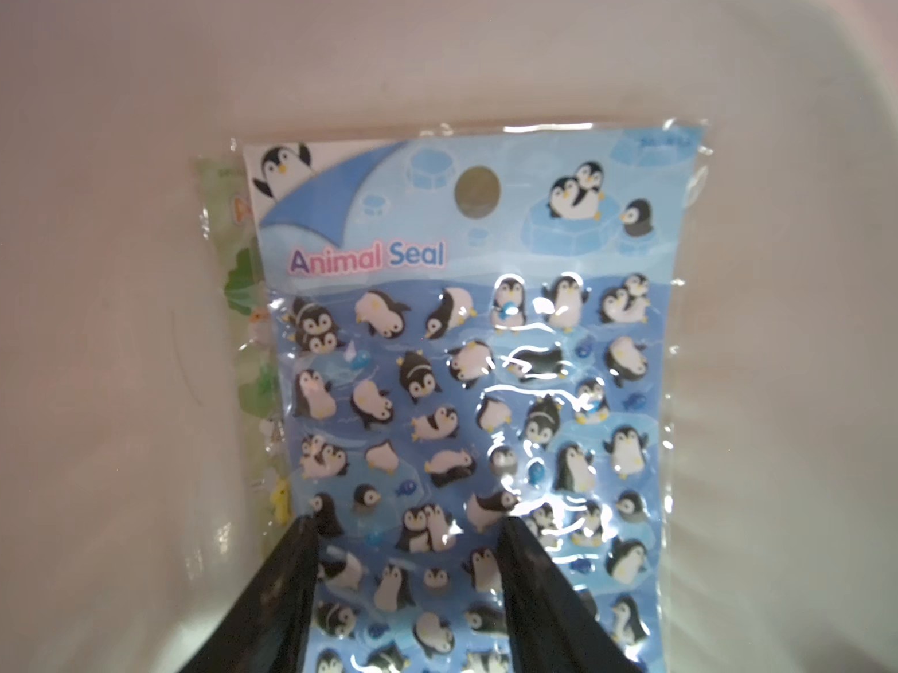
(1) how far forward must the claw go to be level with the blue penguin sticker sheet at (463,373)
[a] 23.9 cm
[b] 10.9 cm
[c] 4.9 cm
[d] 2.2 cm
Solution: d
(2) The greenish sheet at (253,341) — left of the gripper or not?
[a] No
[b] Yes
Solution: b
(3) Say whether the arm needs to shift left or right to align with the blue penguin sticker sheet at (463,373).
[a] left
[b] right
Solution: b
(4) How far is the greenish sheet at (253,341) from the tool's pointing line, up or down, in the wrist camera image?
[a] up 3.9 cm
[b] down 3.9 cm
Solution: a
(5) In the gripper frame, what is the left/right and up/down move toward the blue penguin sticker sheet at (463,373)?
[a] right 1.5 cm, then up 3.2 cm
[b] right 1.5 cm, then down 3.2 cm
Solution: a
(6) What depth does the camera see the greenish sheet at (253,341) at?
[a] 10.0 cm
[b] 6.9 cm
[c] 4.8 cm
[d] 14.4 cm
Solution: a
